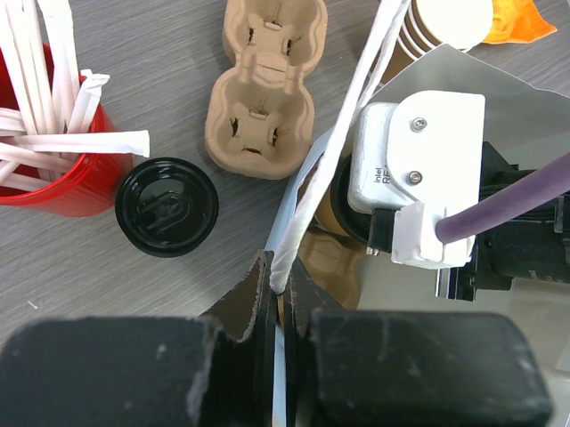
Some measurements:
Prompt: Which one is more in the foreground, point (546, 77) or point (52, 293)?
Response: Point (52, 293).

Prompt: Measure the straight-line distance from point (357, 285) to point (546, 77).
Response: 18.3in.

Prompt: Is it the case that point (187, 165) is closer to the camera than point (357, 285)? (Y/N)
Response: Y.

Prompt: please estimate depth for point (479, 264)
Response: 6.6in.

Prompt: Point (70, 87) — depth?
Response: 8.9in.

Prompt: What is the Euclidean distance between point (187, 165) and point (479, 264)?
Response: 10.0in.

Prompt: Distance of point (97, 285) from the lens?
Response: 13.9in.

